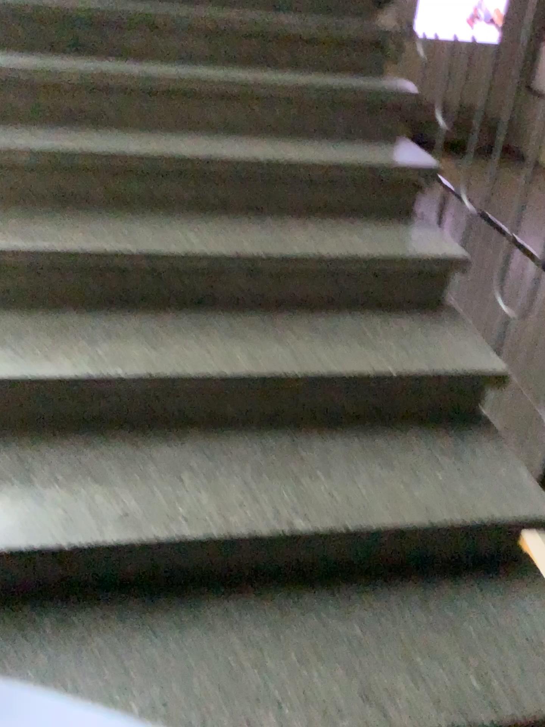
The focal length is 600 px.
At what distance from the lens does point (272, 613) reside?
44.3 inches

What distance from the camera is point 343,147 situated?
1.82m

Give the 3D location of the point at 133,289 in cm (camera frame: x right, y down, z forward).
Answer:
(-34, -16, 147)

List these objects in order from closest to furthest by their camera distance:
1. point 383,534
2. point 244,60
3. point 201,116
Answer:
point 383,534 → point 201,116 → point 244,60

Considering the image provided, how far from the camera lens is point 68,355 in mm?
1316

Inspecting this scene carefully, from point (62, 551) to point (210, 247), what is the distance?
2.57ft

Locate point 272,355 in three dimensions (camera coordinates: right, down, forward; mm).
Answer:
(3, -1, 1375)

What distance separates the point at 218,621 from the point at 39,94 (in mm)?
1581

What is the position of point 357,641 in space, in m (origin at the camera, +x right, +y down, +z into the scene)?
(0.16, 0.53, 1.10)

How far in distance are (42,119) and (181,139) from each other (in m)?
0.42

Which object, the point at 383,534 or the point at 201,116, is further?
the point at 201,116

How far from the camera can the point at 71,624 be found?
1071 mm

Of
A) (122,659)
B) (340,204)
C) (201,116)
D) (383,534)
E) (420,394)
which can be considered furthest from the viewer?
(201,116)

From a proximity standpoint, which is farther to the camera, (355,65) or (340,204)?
(355,65)

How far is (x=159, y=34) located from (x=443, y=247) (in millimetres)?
1237

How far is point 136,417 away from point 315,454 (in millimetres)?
403

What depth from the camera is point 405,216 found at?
1.75m

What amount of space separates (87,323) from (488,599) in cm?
106

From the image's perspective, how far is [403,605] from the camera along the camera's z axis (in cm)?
117

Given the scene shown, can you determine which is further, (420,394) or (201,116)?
(201,116)

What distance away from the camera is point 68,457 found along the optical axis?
125cm

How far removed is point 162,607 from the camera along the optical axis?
112 centimetres

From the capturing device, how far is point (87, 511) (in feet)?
3.65
